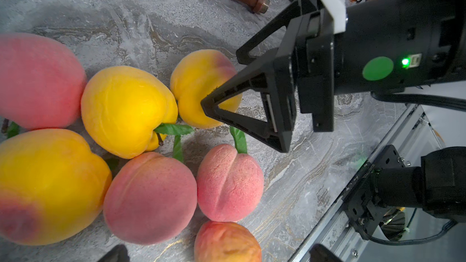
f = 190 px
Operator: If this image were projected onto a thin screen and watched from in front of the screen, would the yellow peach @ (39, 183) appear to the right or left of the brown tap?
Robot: Left.
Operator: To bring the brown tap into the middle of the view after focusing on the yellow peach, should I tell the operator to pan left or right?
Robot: Right.
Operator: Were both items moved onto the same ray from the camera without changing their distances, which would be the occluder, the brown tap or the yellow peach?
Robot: The yellow peach.
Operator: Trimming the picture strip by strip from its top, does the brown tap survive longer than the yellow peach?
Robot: No.
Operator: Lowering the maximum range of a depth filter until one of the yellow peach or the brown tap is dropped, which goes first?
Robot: The brown tap.
